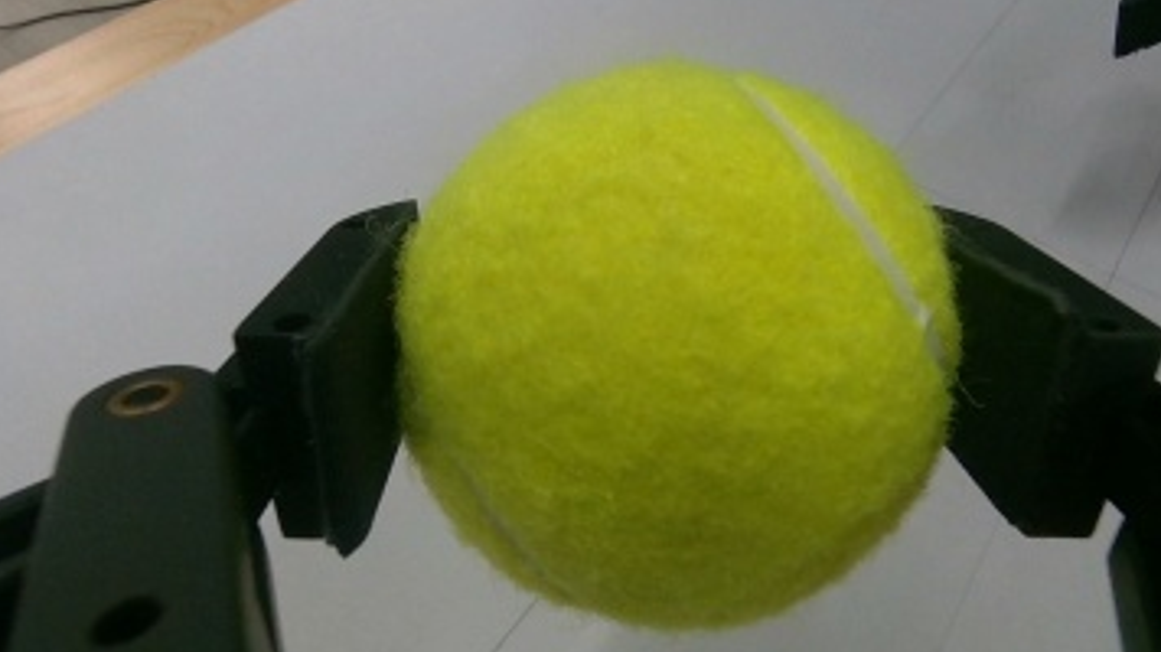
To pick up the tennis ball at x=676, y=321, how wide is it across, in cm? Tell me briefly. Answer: The tennis ball at x=676, y=321 is approximately 6.5 centimeters in width.
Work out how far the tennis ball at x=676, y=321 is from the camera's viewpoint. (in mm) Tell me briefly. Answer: The z-distance from the camera to the tennis ball at x=676, y=321 is 70 millimeters.
